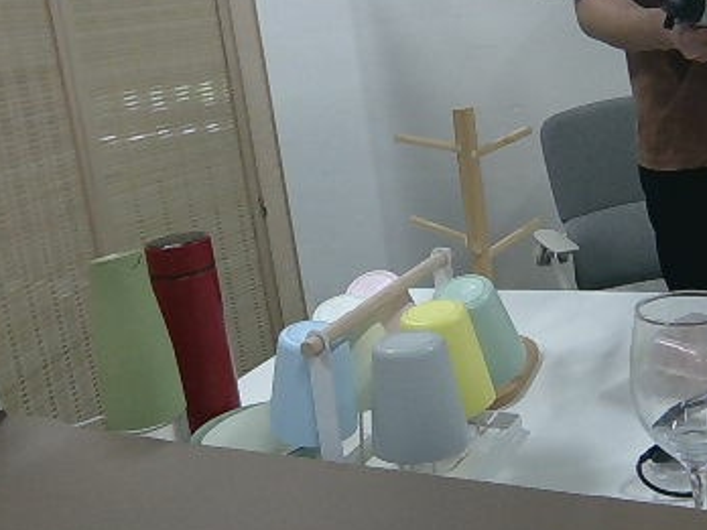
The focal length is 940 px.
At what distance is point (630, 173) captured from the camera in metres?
2.147

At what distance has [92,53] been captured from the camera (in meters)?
1.646

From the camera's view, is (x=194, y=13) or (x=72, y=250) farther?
(x=194, y=13)

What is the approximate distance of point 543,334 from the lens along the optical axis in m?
1.149

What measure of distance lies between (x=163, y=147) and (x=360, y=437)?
1129 mm

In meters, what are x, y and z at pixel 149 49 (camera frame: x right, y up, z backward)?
(-0.382, 0.403, -1.753)

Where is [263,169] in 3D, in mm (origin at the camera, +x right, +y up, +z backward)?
(-199, 211, -2077)

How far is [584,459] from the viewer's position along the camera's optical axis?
833 mm

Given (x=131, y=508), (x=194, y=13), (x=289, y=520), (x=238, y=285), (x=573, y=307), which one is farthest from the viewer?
(x=238, y=285)

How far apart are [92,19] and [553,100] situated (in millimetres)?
1270

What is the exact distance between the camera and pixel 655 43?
1287 mm

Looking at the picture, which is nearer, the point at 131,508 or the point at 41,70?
the point at 131,508

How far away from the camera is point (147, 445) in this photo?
0.747m

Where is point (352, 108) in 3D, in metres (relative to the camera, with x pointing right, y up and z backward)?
(-0.003, 0.458, -2.738)

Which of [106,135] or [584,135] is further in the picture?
[584,135]

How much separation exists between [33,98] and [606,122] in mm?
1239

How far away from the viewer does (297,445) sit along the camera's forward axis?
757mm

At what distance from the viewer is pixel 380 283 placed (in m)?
0.853

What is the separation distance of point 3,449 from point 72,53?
0.991m

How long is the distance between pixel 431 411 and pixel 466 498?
112mm

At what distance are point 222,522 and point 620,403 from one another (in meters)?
0.468

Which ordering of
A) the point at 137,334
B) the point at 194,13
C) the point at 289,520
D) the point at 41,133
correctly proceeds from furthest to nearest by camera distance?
the point at 194,13
the point at 41,133
the point at 137,334
the point at 289,520

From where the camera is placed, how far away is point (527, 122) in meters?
2.504
